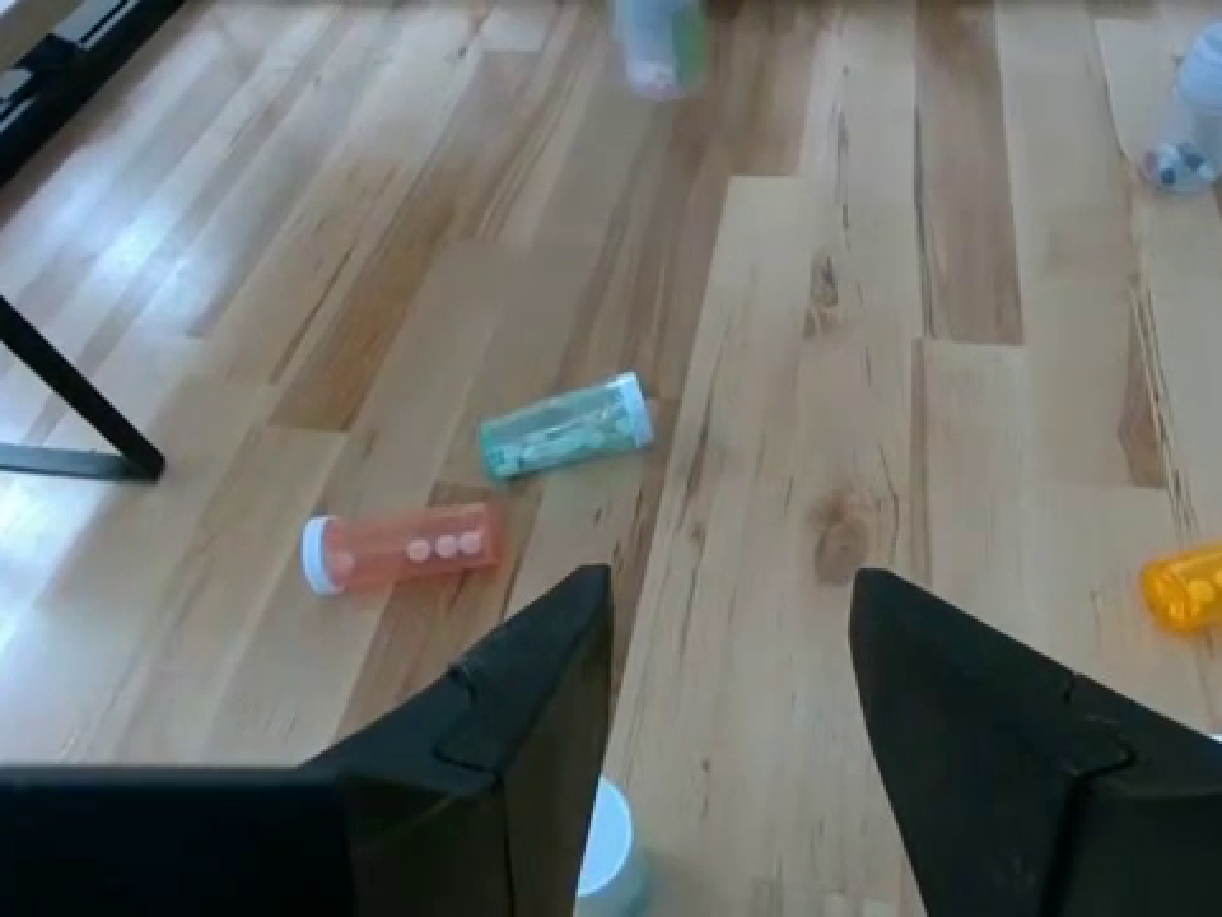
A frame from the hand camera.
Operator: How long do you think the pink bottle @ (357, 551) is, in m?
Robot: 0.065
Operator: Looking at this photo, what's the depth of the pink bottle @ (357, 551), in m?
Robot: 0.278
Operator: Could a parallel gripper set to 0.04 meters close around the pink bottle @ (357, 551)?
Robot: yes
